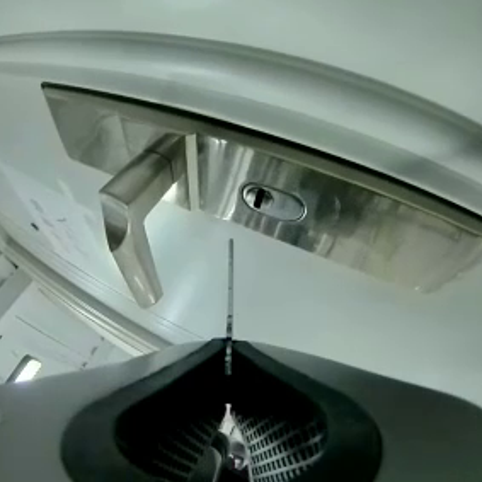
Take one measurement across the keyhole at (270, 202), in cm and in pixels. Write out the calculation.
True size ≈ 3.9 cm
Opposite edges: (240, 192), (306, 214)
Size in the image = sqrt((306 - 240)^2 + (214 - 192)^2) = 70 px
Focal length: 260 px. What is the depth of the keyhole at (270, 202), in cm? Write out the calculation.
Distance = focal length * true size / size in the image = 260 * 3.9 / 70 = 14.5 cm
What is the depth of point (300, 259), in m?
0.18
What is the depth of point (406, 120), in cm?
6.4
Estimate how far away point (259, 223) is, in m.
0.16
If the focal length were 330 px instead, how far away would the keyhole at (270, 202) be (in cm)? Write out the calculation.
Distance = focal length * true size / size in the image = 330 * 3.9 / 70 = 18.4 cm
